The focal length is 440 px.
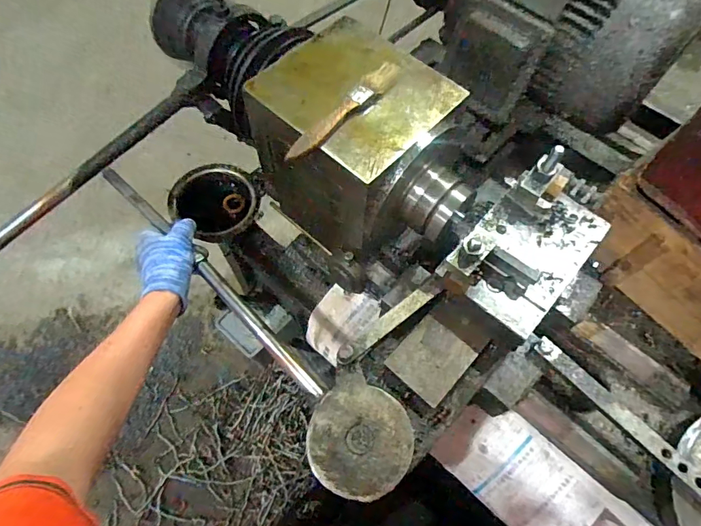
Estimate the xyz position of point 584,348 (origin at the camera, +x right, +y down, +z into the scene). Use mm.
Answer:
(286, 104, 537)

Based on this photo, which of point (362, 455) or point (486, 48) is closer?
point (362, 455)

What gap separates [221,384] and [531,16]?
1189 mm

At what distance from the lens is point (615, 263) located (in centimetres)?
63.7

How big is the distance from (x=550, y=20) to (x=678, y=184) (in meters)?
0.256

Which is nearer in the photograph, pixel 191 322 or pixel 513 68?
pixel 513 68

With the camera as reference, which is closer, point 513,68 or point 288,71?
point 288,71

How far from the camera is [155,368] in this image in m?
1.307

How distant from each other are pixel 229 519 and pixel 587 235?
1.119 meters

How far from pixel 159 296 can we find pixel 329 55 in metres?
0.310

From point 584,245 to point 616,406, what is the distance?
0.555 feet

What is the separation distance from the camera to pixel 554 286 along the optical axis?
0.458 meters

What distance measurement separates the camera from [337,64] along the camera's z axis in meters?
0.452

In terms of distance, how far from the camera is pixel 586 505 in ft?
1.680

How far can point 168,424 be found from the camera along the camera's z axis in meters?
1.268

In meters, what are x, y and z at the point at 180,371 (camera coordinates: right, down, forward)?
(-0.513, 0.328, 1.327)

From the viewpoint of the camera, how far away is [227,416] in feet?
4.121

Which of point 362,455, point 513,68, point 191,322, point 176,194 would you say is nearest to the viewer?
point 362,455

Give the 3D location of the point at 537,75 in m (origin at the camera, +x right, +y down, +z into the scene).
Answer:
(0.254, -0.255, 0.598)

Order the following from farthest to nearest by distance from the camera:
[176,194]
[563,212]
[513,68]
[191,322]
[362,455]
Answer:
[191,322]
[176,194]
[513,68]
[563,212]
[362,455]

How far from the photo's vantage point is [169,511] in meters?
1.159

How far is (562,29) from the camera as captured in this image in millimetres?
557

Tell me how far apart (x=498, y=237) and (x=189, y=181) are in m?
0.458
